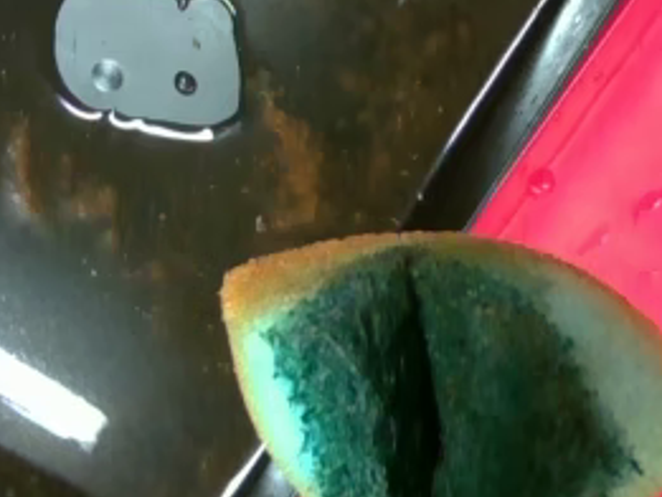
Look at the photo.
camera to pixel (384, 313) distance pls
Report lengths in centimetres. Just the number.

7.4

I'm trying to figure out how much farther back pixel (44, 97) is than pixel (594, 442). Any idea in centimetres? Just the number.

15.1

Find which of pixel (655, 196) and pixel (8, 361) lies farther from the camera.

pixel (8, 361)

